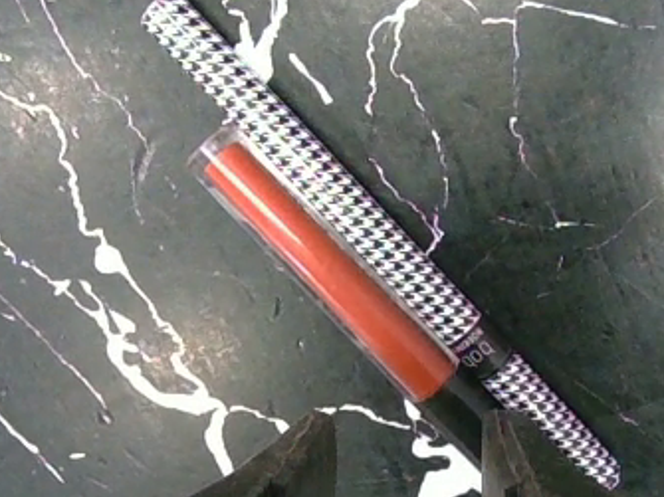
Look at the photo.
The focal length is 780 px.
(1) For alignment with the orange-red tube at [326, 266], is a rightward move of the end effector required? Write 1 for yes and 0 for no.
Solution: 0
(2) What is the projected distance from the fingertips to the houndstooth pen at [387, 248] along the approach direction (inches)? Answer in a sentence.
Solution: Depth-wise, along the approach, the houndstooth pen at [387, 248] lies in front of the fingers by 1.1 inches.
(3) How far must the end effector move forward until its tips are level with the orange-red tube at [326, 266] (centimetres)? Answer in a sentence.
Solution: Along the tool axis, the orange-red tube at [326, 266] sits beyond the tool tip by 2.6 centimetres.
